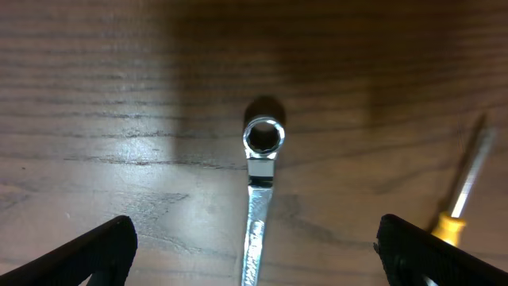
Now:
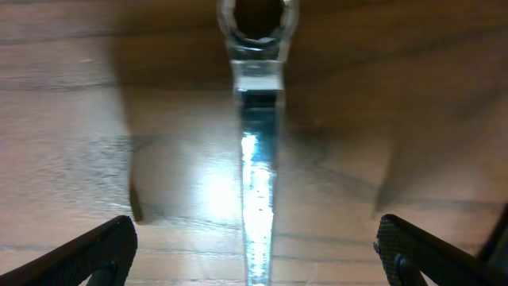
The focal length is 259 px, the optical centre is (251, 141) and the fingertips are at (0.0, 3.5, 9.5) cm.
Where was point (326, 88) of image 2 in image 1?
[299, 172]
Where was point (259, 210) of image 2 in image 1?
[254, 246]
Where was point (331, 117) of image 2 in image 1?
[302, 189]
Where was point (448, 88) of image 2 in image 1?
[373, 175]
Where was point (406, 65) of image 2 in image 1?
[348, 161]
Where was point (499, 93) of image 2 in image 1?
[404, 179]
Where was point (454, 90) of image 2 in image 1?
[377, 176]
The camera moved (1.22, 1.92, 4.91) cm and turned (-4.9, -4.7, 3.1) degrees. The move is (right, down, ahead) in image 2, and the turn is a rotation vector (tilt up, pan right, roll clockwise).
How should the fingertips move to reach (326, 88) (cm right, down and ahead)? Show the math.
Same point in image 1: (299, 172)
Lens distortion: small
Without the rotation = (299, 172) rotated by (4.9, 4.7, -3.1) degrees = (322, 147)
Parallax in y = 147 - 88 = 59 px
Pixels from centre = 147 - 141 = 6 px
Depth = (focal length * move down - pixels from centre * move ahead) / parallax = (259 * 1.92 - 6 * 4.91) / 59 = (497.28 - 29.46) / 59 = 467.82 / 59 = 7.9 cm
Right of the camera = (x - centre x) * depth / focal length = (326 - 251) * 7.9 / 259 = 2.3 cm
Down from the camera = (y - centre y) * depth / focal length = (88 - 141) * 7.9 / 259 = -1.6 cm
Offset = (right, down, depth) - fingertips = (2.3, -1.6, 7.9) - (0.0, 3.5, 9.5) = (2.3, -5.1, -1.6) cm
Would closing now pinch that exact spot? no
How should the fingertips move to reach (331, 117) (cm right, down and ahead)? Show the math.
Same point in image 1: (302, 189)
Lens distortion: small
Without the rotation = (302, 189) rotated by (4.9, 4.7, -3.1) degrees = (326, 164)
Parallax in y = 164 - 117 = 47 px
Pixels from centre = 164 - 141 = 23 px
Depth = (focal length * move down - pixels from centre * move ahead) / parallax = (259 * 1.92 - 23 * 4.91) / 47 = (497.28 - 112.93) / 47 = 384.35 / 47 = 8.2 cm
Right of the camera = (x - centre x) * depth / focal length = (331 - 251) * 8.2 / 259 = 2.5 cm
Down from the camera = (y - centre y) * depth / focal length = (117 - 141) * 8.2 / 259 = -0.8 cm
Offset = (right, down, depth) - fingertips = (2.5, -0.8, 8.2) - (0.0, 3.5, 9.5) = (2.5, -4.3, -1.3) cm
Would closing now pinch that exact spot? no
